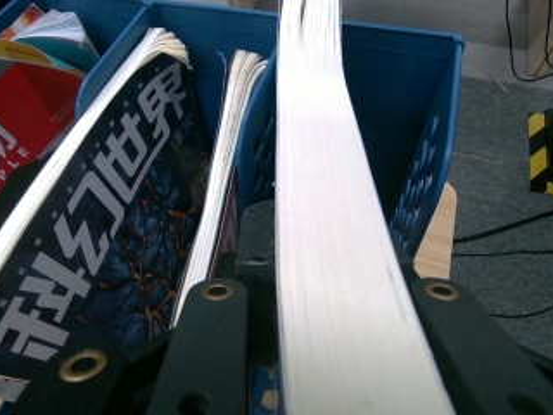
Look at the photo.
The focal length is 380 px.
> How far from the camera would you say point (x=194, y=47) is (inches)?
Roughly 8.9 in
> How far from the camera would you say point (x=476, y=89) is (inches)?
Roughly 53.0 in
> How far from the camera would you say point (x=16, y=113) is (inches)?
Roughly 8.8 in
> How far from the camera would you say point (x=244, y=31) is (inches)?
Roughly 8.1 in
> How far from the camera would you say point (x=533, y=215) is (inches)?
Roughly 42.8 in
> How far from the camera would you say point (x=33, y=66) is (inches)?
Roughly 8.8 in
